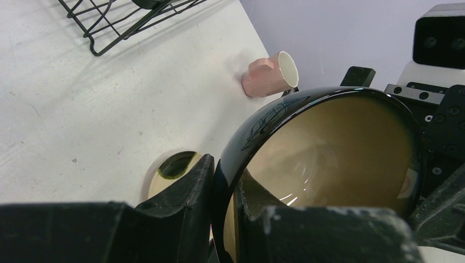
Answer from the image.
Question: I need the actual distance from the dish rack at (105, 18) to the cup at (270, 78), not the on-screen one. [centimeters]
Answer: 31.4

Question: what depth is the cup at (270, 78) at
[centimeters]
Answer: 50.0

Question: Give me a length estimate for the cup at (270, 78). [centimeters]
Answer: 12.8

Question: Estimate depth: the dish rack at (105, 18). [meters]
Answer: 0.322

